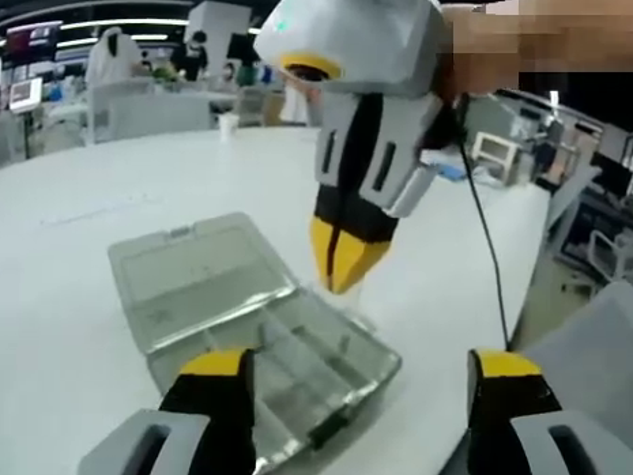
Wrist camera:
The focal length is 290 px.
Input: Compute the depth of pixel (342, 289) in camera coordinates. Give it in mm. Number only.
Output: 184
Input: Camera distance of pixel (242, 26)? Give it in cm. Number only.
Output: 350.5
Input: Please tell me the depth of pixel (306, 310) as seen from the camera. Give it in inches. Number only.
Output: 10.8
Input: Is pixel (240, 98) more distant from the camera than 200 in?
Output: nope
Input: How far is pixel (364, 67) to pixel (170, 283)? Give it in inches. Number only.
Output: 9.2
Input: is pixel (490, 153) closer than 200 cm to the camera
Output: yep
